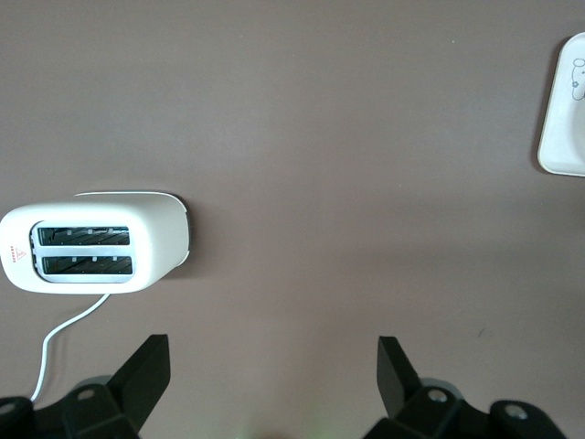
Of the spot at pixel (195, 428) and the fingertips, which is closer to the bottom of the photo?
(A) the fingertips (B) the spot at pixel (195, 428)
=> B
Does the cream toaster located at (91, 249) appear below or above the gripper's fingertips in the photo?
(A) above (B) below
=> A
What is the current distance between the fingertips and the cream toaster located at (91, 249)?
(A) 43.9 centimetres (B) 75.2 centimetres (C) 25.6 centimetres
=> A
